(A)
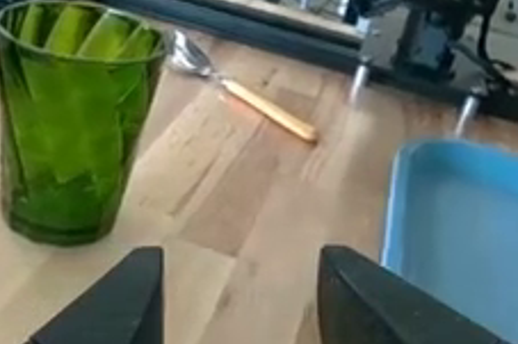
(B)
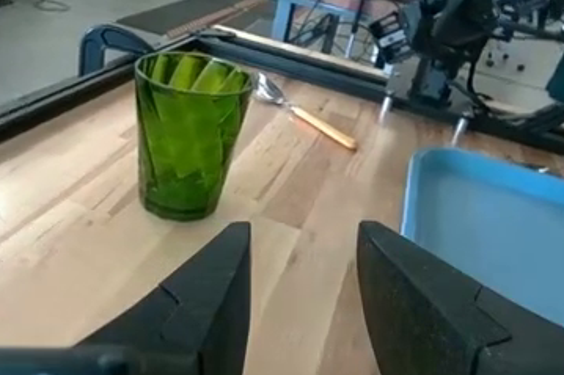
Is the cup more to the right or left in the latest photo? left
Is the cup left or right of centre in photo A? left
